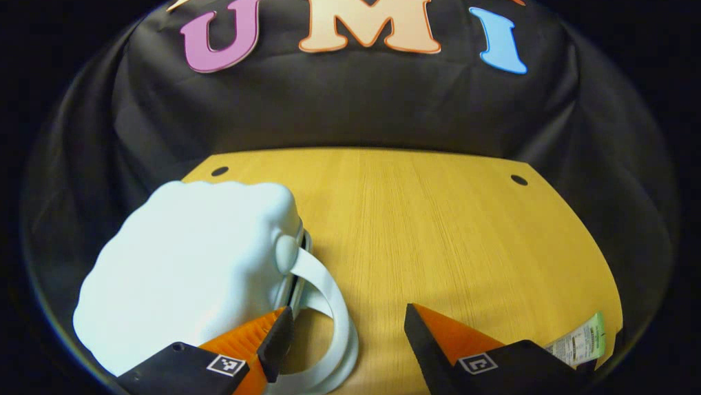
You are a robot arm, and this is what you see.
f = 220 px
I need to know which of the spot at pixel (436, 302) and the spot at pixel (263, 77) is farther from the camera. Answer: spot at pixel (263, 77)
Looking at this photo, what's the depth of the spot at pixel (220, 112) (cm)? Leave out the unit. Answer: 51.8
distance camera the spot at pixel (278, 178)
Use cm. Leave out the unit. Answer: 49.0
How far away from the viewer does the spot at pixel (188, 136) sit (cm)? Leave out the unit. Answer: 56.6
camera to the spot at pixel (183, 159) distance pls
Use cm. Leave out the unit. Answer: 62.3
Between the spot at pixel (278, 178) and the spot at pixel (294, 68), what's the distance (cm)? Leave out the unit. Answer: 31.5
